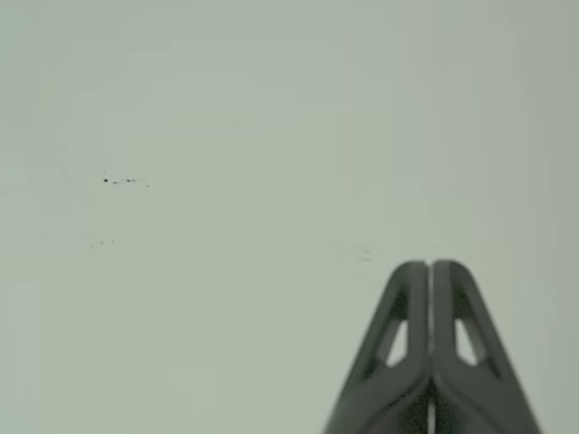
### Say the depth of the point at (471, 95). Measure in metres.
0.586 metres

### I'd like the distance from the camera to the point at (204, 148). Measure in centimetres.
68.3 centimetres

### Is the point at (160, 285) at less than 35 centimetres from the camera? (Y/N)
N

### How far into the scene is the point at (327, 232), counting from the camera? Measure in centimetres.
70.7 centimetres

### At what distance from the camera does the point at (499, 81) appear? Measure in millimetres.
573 millimetres

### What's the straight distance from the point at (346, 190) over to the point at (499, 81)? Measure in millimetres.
191 millimetres

